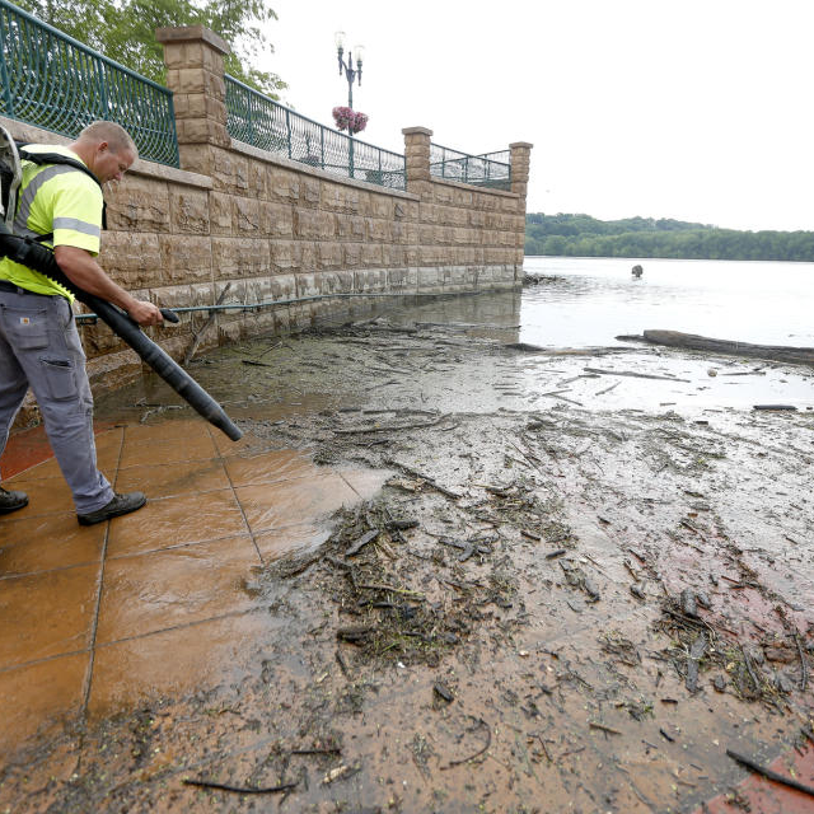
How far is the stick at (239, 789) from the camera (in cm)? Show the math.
Opposite edges: (183, 784), (294, 788)
Actual size ≈ 29.1 cm
Apparent size = √((294 - 183)² + (788 - 784)²) = 111 px
Focal length ≈ 540 px
Depth = focal length · actual size / apparent size = 540 · 29.1 / 111 = 141.6 cm
